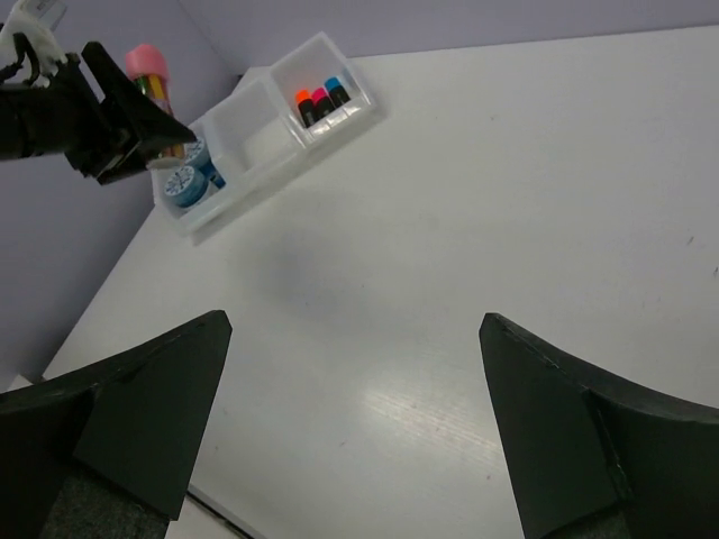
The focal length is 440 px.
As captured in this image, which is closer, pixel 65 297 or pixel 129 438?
pixel 129 438

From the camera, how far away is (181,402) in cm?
11.5

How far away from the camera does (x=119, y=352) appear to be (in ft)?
2.144

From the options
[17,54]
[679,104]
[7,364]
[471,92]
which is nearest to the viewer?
[17,54]

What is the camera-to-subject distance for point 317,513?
41.9 centimetres

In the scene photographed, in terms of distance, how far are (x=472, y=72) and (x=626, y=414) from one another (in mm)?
653

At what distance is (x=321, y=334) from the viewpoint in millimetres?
519

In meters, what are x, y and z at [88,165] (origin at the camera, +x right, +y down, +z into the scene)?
(-0.265, -0.095, 0.411)

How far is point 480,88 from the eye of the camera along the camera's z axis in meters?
0.612

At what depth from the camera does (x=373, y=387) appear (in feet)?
1.504

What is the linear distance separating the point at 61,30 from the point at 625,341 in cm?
89.1

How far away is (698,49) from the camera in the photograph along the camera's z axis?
497mm

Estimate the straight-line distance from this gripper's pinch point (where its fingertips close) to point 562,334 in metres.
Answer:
0.321

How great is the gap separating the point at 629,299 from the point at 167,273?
2.069 ft

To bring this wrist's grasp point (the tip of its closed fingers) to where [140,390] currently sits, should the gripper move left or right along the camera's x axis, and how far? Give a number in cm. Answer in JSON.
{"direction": "left", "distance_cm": 4.4}

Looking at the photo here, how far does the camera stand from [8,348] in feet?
2.280

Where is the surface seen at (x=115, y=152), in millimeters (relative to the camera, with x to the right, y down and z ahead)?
(-233, -105, 401)

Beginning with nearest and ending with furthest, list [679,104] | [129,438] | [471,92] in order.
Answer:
[129,438] < [679,104] < [471,92]

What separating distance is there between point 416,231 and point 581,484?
464 millimetres

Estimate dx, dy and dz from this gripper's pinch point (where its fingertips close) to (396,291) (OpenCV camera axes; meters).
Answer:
(0.036, 0.010, 0.357)

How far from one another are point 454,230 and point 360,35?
0.423 metres

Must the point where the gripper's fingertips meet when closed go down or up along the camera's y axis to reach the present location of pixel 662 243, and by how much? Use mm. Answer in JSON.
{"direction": "up", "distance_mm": 41}

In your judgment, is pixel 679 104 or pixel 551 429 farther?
pixel 679 104

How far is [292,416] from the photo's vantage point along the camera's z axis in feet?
1.580

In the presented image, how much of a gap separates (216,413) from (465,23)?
629mm

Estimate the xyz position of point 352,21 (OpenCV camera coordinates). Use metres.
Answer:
(-0.028, -0.398, 0.713)

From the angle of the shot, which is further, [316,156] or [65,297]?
[65,297]
